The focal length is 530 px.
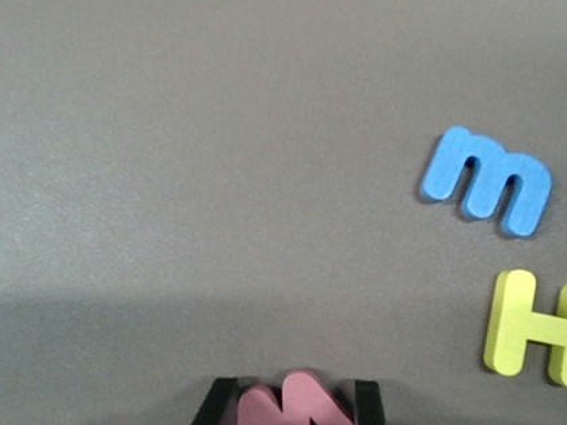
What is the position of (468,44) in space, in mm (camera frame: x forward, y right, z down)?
(168, 61, -55)

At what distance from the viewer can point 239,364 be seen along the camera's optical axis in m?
0.16

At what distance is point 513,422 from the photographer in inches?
5.99

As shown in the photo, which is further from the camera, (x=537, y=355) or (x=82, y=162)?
(x=82, y=162)

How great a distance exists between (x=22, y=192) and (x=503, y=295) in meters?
0.15

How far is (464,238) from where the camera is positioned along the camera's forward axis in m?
0.16

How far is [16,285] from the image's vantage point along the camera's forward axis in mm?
172

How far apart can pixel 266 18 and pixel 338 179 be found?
59mm

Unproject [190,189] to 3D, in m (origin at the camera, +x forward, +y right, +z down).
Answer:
(0.170, -0.029, -0.007)

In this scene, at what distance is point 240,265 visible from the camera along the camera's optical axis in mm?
166

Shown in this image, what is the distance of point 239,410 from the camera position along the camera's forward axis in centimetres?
15.3

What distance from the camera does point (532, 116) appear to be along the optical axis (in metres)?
0.16

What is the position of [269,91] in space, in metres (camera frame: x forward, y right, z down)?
(0.172, -0.004, -0.039)

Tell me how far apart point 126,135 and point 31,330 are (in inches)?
2.68

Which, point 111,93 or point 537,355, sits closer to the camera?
point 537,355

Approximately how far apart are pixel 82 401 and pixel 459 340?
0.12m

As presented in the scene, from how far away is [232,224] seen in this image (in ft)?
0.55

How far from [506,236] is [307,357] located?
0.239 feet

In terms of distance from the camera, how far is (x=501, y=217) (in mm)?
161

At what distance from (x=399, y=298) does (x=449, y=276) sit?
0.056ft
